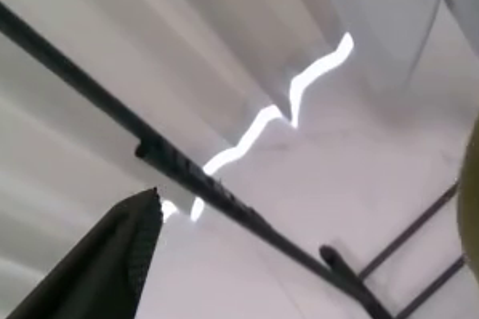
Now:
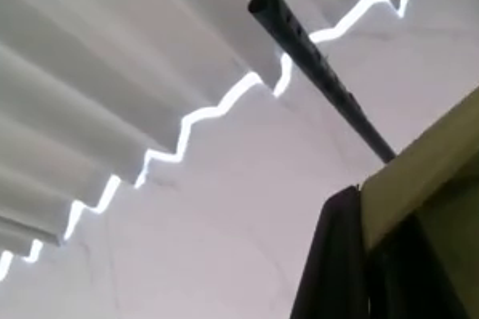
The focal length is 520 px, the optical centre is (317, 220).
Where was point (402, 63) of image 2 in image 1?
[304, 166]
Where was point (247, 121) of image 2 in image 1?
[170, 248]
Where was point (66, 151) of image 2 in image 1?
out of view
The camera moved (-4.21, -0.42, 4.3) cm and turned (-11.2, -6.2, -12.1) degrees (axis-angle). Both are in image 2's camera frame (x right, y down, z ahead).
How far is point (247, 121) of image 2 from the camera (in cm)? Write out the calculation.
Match in image 1: (170, 248)
Lens distortion: small
Without the rotation = (170, 248) rotated by (11.2, 6.2, 12.1) degrees = (235, 122)
Parallax in x = 235 - 247 = -12 px
Pixels from centre = 235 - 317 = -82 px
Depth = (focal length * move right - pixels from centre * move ahead) / parallax = (520 * (-4.21) - (-82) * 4.3) / (-12) = (-2189.2 - (-352.6)) / (-12) = -1836.6 / (-12) = 153.0 cm
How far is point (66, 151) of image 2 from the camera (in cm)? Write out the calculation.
Match in image 1: out of view, so can't triangulate
Estimated depth ≈ 147.4 cm
